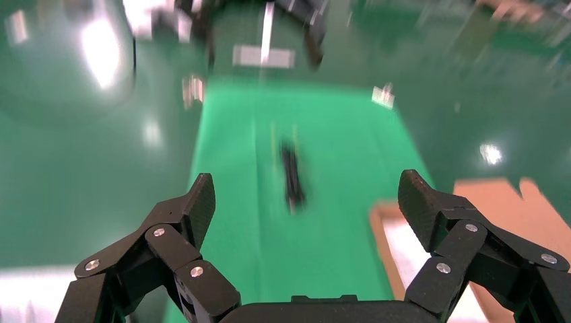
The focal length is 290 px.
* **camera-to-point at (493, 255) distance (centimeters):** 9.5
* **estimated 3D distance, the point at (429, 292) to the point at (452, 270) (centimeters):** 1.2
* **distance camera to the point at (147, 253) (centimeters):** 9.8
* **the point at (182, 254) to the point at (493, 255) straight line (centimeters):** 9.9
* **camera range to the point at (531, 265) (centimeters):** 8.6
